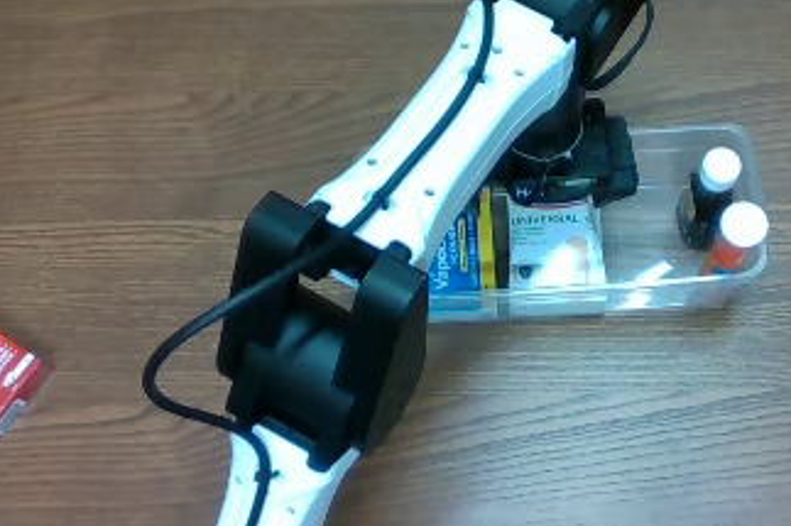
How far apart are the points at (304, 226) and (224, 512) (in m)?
0.19
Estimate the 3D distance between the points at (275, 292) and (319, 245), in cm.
3.4
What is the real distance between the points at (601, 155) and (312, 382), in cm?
31.5
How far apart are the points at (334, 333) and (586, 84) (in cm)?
22.5
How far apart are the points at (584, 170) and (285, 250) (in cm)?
31.2
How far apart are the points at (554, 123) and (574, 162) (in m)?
0.07
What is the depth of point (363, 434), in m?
0.55
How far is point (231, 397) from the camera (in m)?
0.58
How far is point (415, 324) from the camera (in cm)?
53.3
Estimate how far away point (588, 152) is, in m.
0.80
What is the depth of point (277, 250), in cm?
52.5
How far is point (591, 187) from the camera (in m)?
0.80
